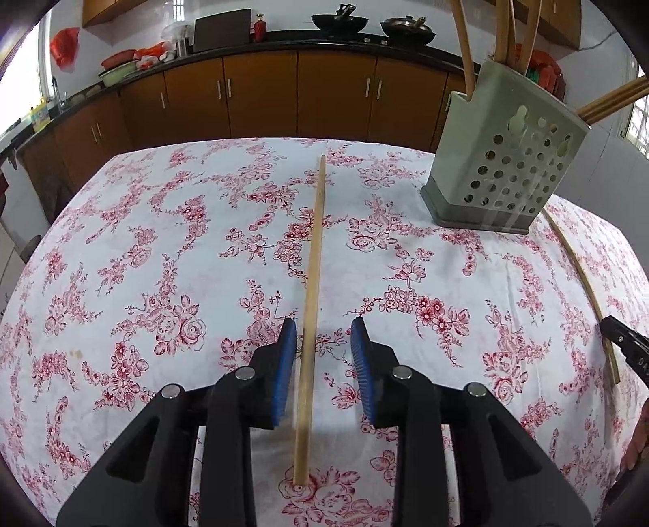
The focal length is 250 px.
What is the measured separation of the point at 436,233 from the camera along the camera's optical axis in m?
0.190

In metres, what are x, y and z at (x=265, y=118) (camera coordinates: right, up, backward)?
(-0.312, 0.772, -1.151)

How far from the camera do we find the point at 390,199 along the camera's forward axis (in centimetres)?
21.3

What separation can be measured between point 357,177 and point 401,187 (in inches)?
1.74

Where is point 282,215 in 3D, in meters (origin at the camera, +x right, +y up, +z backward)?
(-0.031, 0.038, -0.189)

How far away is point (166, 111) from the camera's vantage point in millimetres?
1033

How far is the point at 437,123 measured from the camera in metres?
1.117

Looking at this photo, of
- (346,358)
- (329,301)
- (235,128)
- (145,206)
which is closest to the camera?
(346,358)

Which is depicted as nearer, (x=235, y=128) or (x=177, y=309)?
(x=177, y=309)

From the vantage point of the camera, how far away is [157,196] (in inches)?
7.99

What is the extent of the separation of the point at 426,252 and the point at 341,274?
0.068 m

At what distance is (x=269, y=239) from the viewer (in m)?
0.172

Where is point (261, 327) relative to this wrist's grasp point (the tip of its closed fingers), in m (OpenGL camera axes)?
(-0.034, 0.000, 0.000)

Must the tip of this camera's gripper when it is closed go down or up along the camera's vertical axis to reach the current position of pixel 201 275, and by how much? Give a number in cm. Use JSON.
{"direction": "up", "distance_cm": 2.7}

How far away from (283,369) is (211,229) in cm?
13.3

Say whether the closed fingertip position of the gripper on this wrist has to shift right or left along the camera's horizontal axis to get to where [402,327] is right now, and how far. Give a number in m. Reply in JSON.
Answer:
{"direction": "right", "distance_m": 0.045}

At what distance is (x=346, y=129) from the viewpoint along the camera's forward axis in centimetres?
120.4

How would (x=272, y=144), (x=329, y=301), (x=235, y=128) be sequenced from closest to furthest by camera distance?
(x=329, y=301) < (x=272, y=144) < (x=235, y=128)

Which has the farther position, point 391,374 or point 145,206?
point 145,206

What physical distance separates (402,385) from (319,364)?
0.057 metres

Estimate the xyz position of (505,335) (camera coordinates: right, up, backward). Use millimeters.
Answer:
(123, -48, -131)

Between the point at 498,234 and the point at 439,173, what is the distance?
0.278 ft

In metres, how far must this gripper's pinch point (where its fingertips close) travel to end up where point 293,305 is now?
0.023

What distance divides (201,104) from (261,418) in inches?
58.48

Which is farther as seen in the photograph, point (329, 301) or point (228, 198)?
point (228, 198)

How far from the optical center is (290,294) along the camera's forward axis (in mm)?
145

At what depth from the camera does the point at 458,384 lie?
0.113 meters
